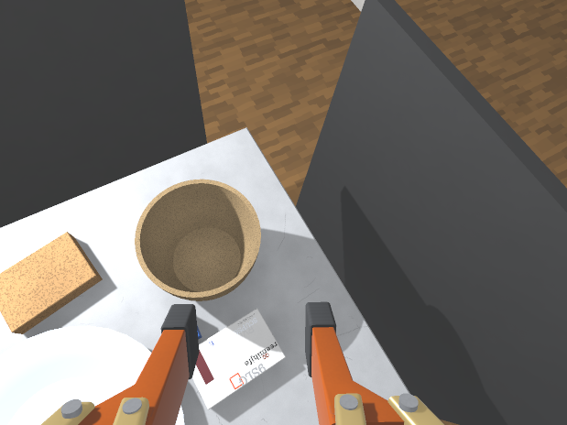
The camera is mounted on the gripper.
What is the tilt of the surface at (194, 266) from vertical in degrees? 90
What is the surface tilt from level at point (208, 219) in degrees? 73
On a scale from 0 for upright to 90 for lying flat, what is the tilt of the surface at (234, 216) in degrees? 11
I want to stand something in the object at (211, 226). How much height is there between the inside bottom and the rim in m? 0.09
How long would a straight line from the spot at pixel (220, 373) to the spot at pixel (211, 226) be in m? 0.17
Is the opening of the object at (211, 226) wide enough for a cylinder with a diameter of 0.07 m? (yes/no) yes
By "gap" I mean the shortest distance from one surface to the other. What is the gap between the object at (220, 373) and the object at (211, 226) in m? 0.03
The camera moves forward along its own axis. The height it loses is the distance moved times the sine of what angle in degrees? 67
